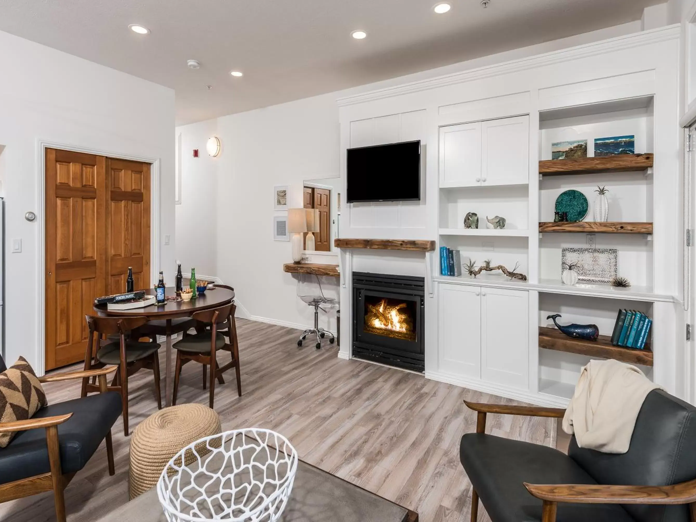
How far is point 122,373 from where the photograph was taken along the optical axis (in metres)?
2.61

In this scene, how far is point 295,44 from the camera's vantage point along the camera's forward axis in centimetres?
373

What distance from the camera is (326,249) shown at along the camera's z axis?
507 cm

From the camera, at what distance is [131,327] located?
102 inches

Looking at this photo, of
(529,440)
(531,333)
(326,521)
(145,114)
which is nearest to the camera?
(326,521)

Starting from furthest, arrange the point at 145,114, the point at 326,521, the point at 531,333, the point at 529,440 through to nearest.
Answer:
the point at 145,114
the point at 531,333
the point at 529,440
the point at 326,521

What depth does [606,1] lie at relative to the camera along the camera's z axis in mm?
3080

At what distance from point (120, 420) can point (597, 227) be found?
12.9 ft

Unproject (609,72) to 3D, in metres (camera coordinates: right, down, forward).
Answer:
(1.99, -1.43, 2.98)

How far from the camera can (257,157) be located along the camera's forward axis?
5.70 meters

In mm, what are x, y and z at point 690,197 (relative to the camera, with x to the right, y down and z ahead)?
(2260, -421, 2596)

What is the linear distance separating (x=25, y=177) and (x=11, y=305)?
4.00 feet

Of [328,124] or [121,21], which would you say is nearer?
[121,21]

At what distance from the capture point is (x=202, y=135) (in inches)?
253

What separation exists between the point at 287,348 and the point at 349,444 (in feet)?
7.13

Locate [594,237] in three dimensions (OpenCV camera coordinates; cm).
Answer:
(212, -20, 337)

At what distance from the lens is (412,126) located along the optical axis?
382 centimetres

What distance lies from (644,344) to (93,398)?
12.2 ft

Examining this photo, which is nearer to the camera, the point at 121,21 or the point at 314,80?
the point at 121,21

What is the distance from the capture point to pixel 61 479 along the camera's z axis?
5.49 ft

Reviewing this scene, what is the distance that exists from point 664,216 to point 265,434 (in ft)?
10.7

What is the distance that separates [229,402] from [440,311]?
2077 millimetres

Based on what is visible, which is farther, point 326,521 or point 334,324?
point 334,324
